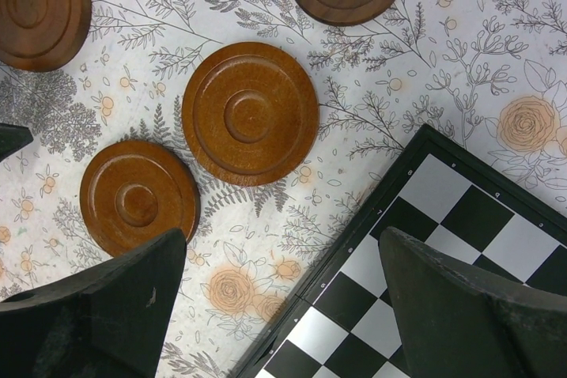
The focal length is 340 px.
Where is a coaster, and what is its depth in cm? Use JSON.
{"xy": [249, 99], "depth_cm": 26.6}
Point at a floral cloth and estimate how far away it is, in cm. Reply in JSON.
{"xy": [489, 69], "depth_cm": 24.1}
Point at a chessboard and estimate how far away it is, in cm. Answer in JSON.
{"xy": [442, 197], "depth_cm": 23.9}
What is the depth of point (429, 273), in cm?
9.8
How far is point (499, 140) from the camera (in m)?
0.246
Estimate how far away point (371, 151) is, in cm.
26.3
